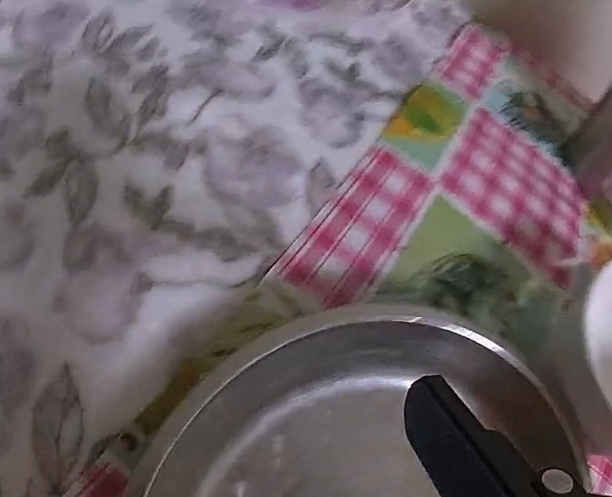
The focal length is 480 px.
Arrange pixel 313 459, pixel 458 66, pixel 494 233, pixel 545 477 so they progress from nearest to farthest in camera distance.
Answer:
pixel 545 477 < pixel 313 459 < pixel 494 233 < pixel 458 66

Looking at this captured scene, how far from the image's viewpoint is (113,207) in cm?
24.4

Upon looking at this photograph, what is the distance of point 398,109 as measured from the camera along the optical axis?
34.6cm

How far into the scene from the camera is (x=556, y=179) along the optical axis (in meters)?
0.368

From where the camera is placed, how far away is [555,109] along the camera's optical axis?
425 millimetres

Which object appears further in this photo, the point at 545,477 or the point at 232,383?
the point at 232,383

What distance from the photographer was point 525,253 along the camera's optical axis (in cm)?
30.9

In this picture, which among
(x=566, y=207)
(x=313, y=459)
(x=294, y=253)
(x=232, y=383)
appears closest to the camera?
(x=232, y=383)

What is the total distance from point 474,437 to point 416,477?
15.1cm

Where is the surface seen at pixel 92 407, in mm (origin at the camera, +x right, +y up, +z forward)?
(-93, -73, 192)

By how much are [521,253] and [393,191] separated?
10.2 centimetres

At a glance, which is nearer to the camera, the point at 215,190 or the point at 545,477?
the point at 545,477

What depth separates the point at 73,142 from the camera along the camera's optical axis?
0.846 ft

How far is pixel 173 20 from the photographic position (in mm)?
339

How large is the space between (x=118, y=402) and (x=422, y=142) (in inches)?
10.14

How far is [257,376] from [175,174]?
0.430 feet

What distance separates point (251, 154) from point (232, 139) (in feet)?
0.051

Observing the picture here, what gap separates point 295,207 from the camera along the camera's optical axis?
0.275m

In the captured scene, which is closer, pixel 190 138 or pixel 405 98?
pixel 190 138

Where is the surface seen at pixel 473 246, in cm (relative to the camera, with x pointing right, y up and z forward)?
(10.9, 0.1, 29.9)

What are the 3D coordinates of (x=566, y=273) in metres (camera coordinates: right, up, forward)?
(0.191, -0.018, 0.313)

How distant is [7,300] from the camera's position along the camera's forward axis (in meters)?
0.202

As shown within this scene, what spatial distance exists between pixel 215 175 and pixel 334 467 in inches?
6.73
